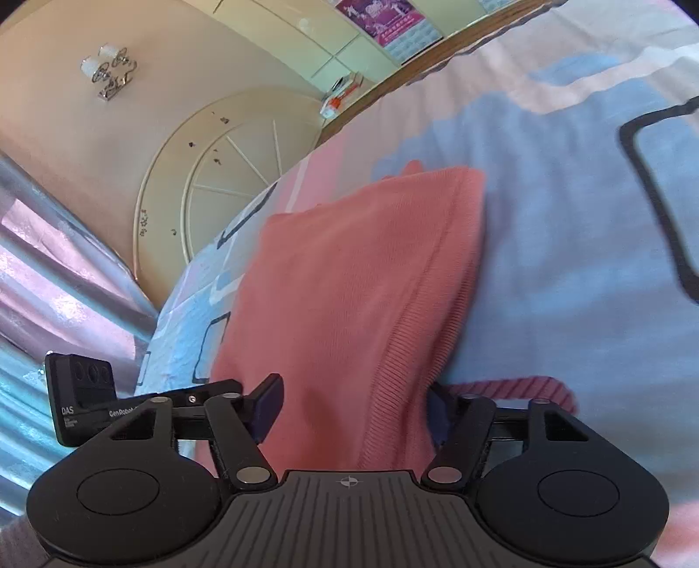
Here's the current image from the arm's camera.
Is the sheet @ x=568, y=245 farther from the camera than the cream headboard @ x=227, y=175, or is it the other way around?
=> The cream headboard
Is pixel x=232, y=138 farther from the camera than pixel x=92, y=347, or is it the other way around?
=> Pixel x=232, y=138
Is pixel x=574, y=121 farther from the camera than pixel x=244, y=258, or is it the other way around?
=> Pixel x=244, y=258
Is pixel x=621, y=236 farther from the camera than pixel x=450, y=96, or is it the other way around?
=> Pixel x=450, y=96
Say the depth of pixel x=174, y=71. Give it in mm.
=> 1270 millimeters
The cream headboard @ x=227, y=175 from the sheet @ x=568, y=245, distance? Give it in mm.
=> 1541 millimeters
